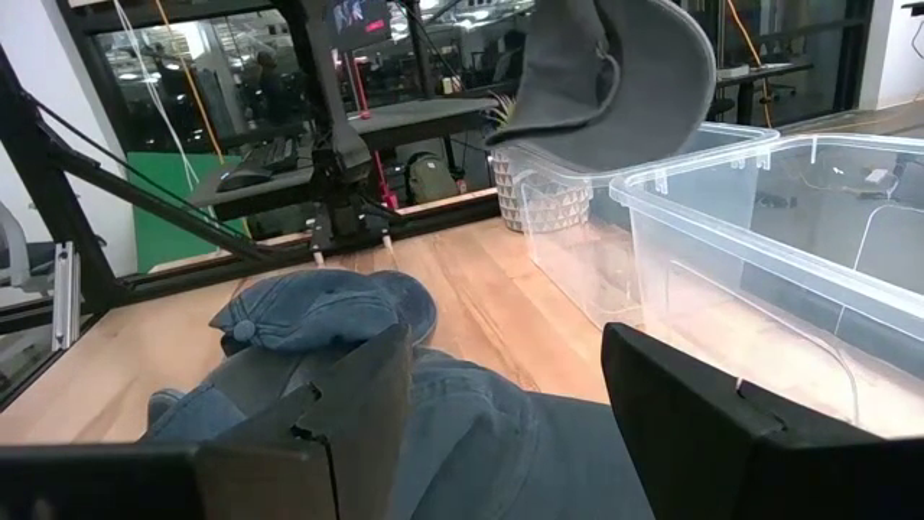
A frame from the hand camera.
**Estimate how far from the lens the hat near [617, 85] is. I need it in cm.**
Around 43.0 centimeters

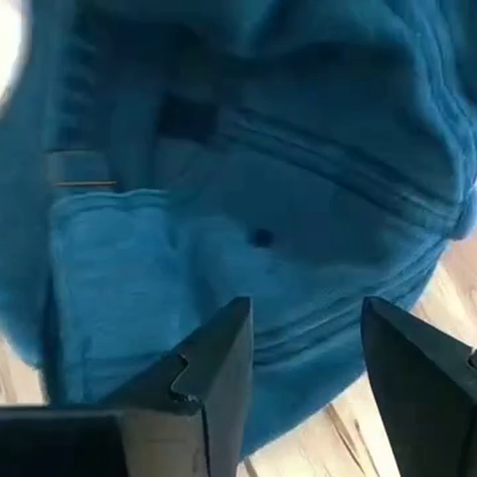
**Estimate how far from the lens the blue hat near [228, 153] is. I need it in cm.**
Around 18.0 centimeters

